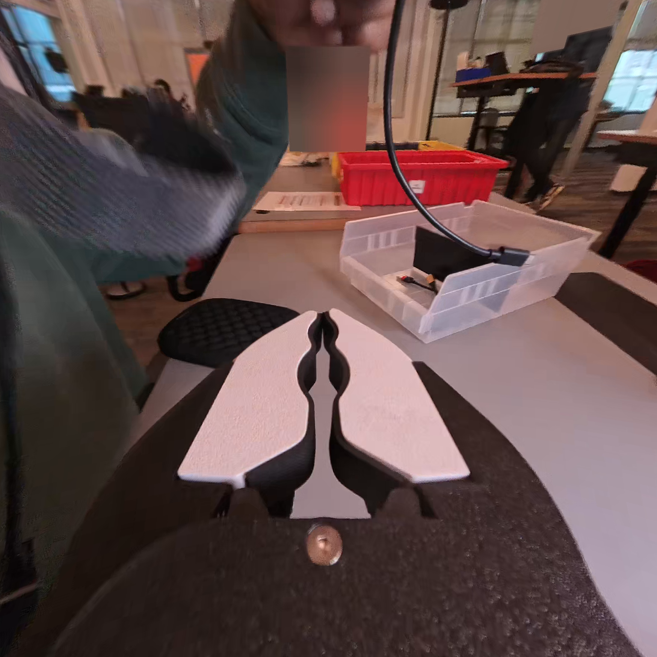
[request] What's the depth to the spot at x=501, y=624 (inches)? Leave out the unit.
[reply] 1.6
[request] Measure how far the spot at x=253, y=257 and the spot at x=97, y=23 are from each other. (in inches) Leave out the unit.
[reply] 273.3
[request] Need depth of the spot at x=592, y=200 from the camera. (in inches) Leave out the unit.
[reply] 152.5
[request] Please determine whether the spot at x=253, y=257 is closer to the camera than the spot at x=97, y=23. Yes or no?
[reply] Yes
[request] Which is nearer to us in this shot, the spot at x=127, y=17 or the spot at x=619, y=358?
[reply] spot at x=619, y=358
[request] Give me the depth of the spot at x=384, y=588. (in inches) Leave out the unit.
[reply] 1.7
[request] How much is the distance from the spot at x=592, y=200 to the spot at x=384, y=588 (inches)? Leave out the unit.
[reply] 209.7
